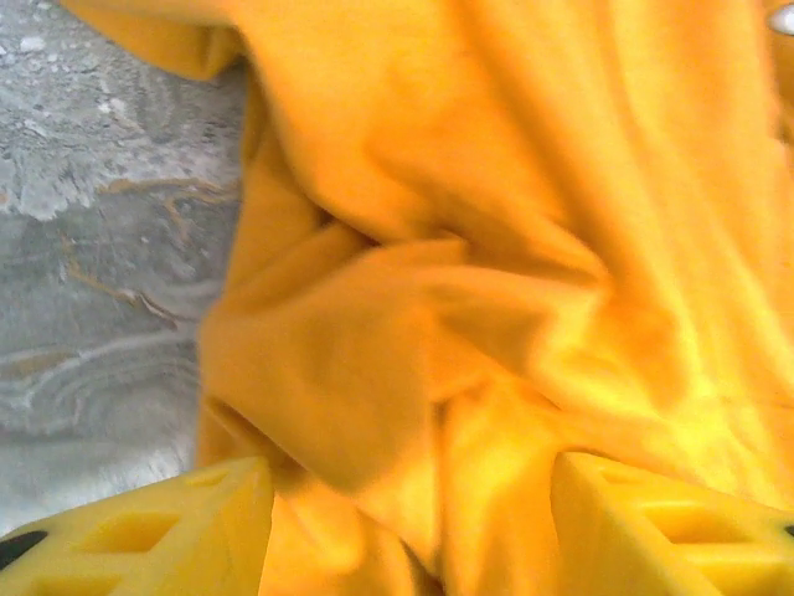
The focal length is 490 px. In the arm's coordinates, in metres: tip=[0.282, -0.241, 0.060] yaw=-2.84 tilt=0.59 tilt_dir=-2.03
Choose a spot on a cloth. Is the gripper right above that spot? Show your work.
Cloth: at (511, 257)
Where the gripper would land: (390, 465)
Gap right in the picture ≈ 0.029 m
Gap up in the picture ≈ 0.044 m
Picture right, in the arm's axes = (cos(yaw), sin(yaw)) = (cos(-2.84), sin(-2.84)) = (-0.955, -0.297)
Picture up, in the arm's axes = (-sin(yaw), cos(yaw)) = (0.297, -0.955)
Move = gap right · picture right + gap up · picture up = 0.029 · (-0.955, -0.297) + 0.044 · (0.297, -0.955) = (-0.015, -0.051) m
Target = tip + move = (0.282, -0.241) + (-0.015, -0.051) = (0.267, -0.292) m
Length of the move = √((-0.015)² + (-0.051)²) = 0.053 m
Lined up (within 0.02 m)? 0.053 ≥ 0.02, so no
